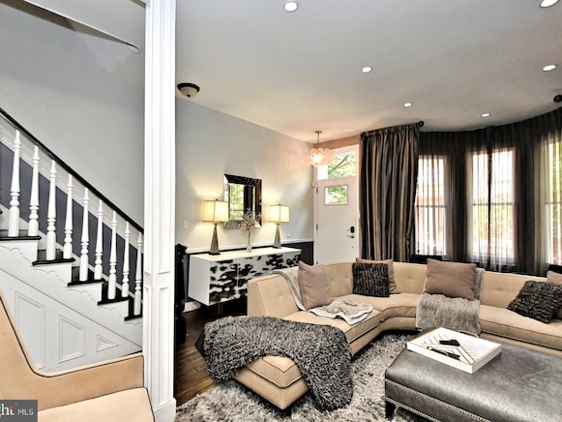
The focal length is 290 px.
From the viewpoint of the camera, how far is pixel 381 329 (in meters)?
2.85

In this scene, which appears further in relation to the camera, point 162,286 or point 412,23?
point 412,23

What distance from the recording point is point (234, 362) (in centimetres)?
193

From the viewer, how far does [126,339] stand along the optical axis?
255 centimetres

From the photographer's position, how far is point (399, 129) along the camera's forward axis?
15.3ft

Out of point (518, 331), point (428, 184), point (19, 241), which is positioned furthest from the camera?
point (428, 184)

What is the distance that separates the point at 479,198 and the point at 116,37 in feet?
16.9

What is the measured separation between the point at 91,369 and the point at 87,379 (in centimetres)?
4

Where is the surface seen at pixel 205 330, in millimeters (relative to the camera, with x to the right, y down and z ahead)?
(-579, 913, 2190)

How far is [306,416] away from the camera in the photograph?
1764mm

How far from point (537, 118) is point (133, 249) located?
555cm

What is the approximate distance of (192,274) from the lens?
11.8ft

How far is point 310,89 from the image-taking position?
130 inches

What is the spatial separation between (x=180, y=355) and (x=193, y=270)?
1.16 metres

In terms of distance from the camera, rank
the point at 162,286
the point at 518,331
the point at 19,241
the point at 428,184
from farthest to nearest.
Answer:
the point at 428,184 > the point at 518,331 > the point at 19,241 > the point at 162,286

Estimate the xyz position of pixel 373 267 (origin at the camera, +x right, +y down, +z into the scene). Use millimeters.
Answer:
(1068, 651, 3319)

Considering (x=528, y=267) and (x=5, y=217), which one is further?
(x=528, y=267)

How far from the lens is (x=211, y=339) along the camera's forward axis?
2097 mm

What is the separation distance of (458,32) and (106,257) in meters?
3.83

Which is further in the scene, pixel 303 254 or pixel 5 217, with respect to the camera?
pixel 303 254

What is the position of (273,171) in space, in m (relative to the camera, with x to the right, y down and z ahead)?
(-0.14, -0.67, 4.88)

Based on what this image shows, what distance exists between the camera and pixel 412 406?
65.5 inches

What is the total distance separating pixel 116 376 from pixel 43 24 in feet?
10.4
